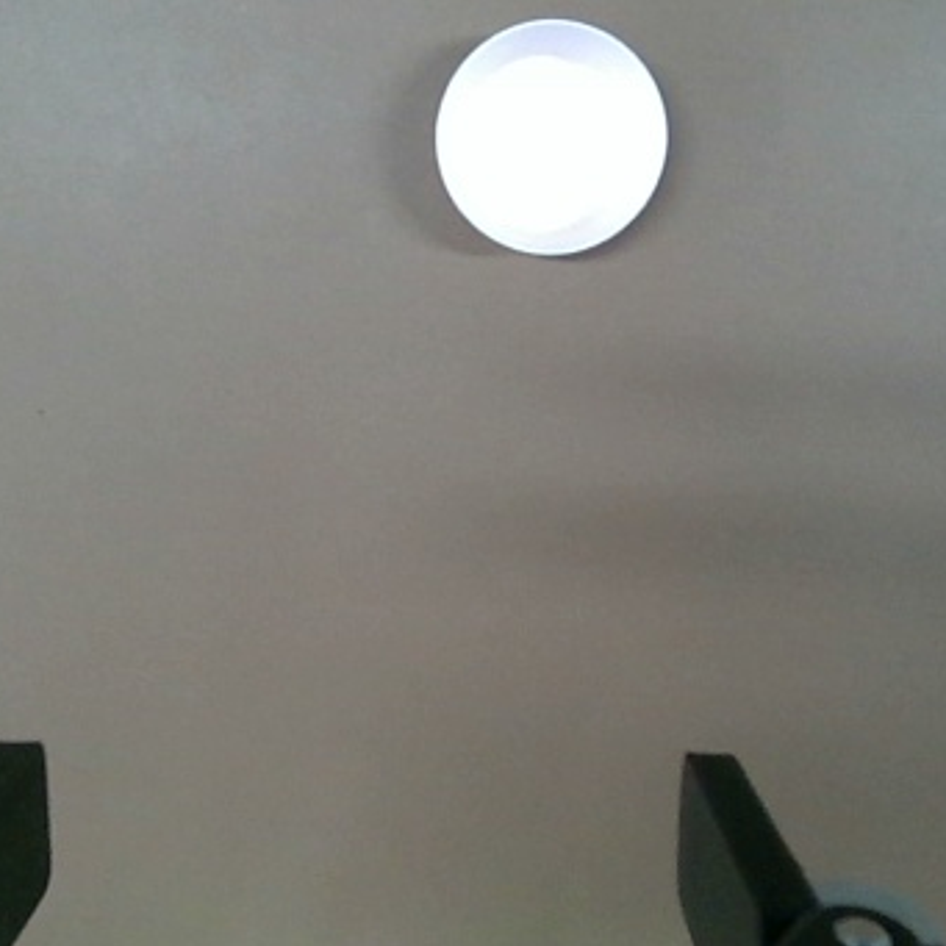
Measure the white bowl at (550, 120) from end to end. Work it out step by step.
Physical size ~ 12.3 cm
Opposite edges: (469, 219), (634, 55)
Size in pixels = sqrt((634 - 469)**2 + (219 - 55)**2) = 233 px
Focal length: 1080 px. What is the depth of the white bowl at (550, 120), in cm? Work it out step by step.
Distance = focal length * physical size / size in pixels = 1080 * 12.3 / 233 = 57.0 cm
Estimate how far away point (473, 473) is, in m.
0.641
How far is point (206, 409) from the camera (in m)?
0.635
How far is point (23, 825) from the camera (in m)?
0.146
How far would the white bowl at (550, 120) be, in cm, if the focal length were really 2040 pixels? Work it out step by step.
Distance = focal length * physical size / size in pixels = 2040 * 12.3 / 233 = 107.7 cm
